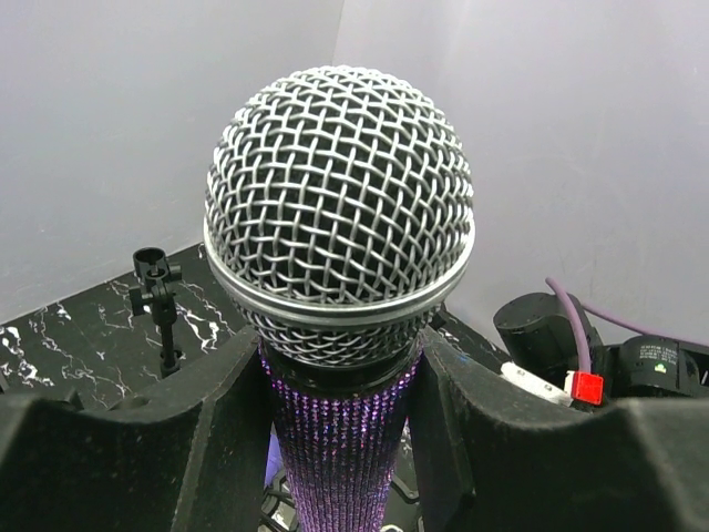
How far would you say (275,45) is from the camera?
0.713m

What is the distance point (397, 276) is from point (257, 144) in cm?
3.2

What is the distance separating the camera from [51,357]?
590 mm

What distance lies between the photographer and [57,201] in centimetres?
58.4

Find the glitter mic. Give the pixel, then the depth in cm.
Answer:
[339,222], 6.7 cm

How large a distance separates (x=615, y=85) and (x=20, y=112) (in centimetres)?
70.8

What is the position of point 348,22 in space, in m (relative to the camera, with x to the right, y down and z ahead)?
(0.004, -0.435, 0.759)

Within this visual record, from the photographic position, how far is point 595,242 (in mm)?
614

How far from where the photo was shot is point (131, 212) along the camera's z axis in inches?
26.80

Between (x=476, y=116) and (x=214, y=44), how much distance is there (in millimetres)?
407

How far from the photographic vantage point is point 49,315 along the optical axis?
63.8 centimetres

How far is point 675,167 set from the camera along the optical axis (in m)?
0.514

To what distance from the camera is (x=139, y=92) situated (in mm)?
587

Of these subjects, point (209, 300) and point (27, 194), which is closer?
point (27, 194)

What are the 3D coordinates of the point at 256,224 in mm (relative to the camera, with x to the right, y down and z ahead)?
(-14, -7, 70)

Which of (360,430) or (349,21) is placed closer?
(360,430)

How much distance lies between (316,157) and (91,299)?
72.6 centimetres

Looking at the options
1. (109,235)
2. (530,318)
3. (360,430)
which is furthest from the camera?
(109,235)
